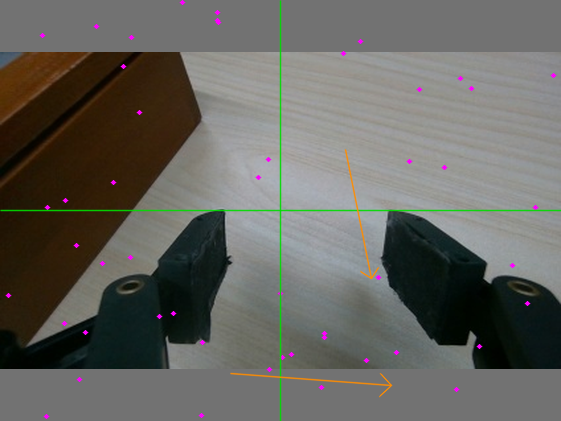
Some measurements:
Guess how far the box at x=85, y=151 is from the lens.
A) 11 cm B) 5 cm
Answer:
A
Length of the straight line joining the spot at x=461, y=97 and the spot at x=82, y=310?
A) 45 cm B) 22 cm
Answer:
B
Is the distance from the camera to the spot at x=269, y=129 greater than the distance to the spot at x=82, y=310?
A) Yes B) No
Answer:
A
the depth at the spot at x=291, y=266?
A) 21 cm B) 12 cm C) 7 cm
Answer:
B
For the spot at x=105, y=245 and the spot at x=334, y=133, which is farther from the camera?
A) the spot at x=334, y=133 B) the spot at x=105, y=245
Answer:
A
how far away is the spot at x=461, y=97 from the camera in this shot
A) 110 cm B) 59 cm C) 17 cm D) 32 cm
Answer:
C
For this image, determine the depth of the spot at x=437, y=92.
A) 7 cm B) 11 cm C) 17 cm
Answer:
C
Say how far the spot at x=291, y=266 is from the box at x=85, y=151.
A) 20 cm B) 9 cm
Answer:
B
